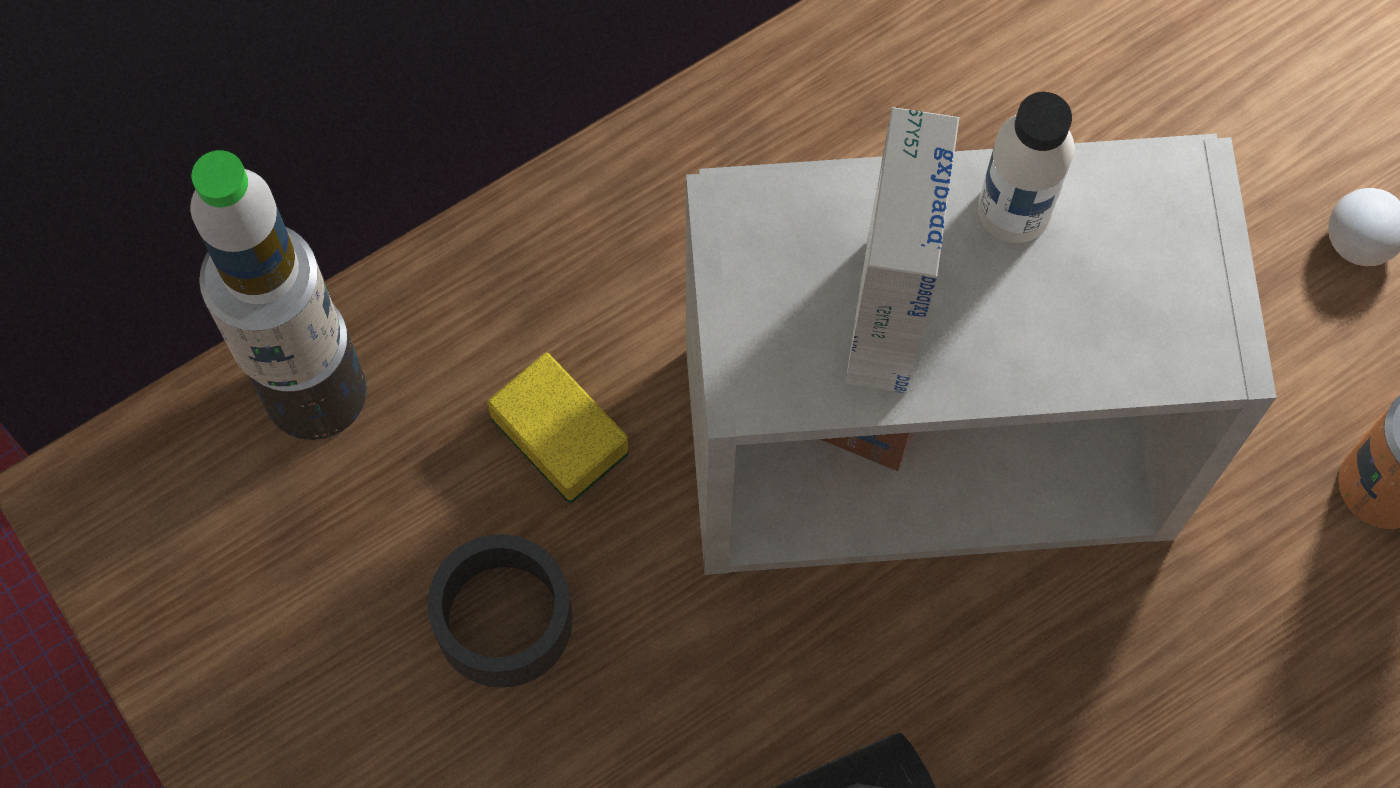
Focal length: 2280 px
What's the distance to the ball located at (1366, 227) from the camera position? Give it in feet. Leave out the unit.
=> 5.4
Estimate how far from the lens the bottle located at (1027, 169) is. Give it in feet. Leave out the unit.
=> 4.2
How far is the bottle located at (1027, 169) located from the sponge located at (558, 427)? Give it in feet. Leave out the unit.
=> 1.5
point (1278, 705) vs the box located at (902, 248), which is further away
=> point (1278, 705)
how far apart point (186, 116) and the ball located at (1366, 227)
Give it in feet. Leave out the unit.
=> 3.2
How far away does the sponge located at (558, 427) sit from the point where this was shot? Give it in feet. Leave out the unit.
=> 5.2
